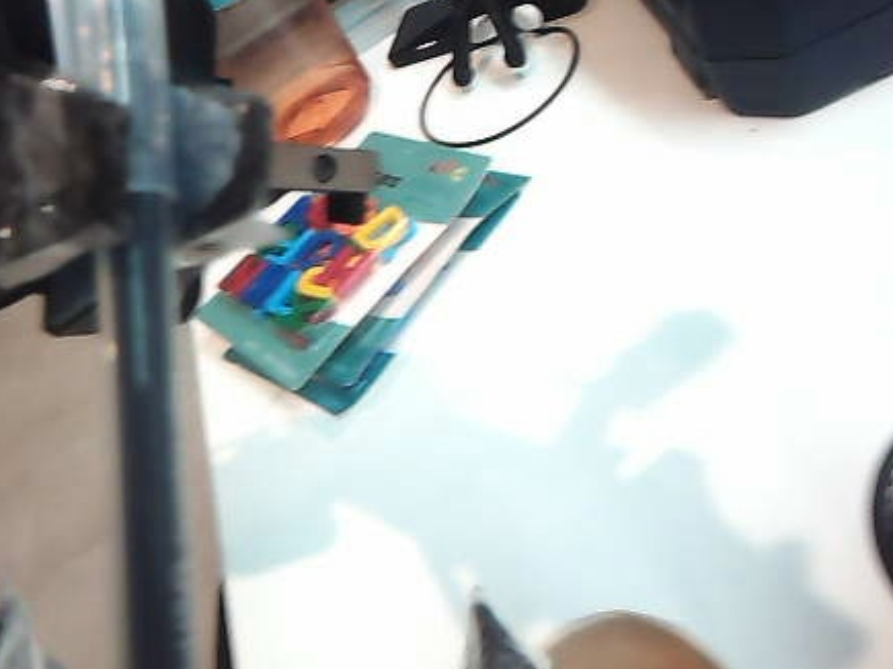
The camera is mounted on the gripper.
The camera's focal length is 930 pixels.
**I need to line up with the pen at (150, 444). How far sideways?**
0.9 cm to the left

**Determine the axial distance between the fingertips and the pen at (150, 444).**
0.8 cm

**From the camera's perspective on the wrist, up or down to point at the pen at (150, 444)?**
up

